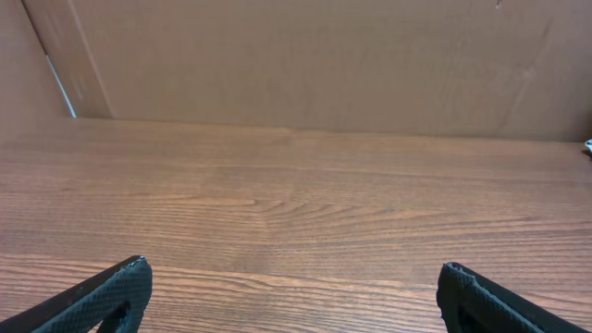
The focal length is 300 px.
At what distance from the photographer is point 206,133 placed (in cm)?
58.8

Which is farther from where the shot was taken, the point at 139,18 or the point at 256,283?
the point at 139,18

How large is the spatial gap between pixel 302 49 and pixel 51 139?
492 mm

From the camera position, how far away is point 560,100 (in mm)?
561

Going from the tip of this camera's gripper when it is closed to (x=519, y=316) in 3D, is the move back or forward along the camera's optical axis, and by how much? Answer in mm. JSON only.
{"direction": "back", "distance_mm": 32}

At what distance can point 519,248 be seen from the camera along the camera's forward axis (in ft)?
1.113

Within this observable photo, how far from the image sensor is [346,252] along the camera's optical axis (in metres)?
0.328

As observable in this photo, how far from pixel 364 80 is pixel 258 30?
0.685 ft

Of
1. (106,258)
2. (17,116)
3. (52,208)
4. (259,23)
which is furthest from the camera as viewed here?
(17,116)

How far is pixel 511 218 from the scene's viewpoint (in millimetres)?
385

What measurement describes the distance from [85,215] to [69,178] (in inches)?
4.29

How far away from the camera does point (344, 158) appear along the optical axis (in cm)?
51.6

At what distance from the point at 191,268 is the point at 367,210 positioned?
0.223 meters

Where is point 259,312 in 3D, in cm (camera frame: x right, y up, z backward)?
(-3.3, -12.8, -26.4)

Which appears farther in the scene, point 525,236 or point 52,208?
point 52,208

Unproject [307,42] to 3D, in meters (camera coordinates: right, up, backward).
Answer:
(0.018, 0.217, -0.520)

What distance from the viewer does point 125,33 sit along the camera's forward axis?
1.765 ft

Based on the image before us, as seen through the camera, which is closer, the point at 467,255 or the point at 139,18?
the point at 467,255

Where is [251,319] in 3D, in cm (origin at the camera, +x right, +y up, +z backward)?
(-4.0, -13.1, -25.8)

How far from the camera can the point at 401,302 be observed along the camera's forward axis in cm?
27.5

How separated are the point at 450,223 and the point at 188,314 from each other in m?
0.315

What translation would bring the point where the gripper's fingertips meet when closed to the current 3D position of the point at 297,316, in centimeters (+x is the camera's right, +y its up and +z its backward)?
(0.1, -9.7, -16.6)

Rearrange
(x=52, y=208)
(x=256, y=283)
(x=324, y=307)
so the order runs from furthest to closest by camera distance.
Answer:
(x=52, y=208), (x=256, y=283), (x=324, y=307)

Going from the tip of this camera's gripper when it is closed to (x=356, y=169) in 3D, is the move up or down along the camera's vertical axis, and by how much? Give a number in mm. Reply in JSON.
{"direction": "up", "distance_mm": 30}

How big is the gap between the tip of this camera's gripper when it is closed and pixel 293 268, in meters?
0.223

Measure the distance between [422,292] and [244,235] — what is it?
0.195 m

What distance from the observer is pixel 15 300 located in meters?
0.268
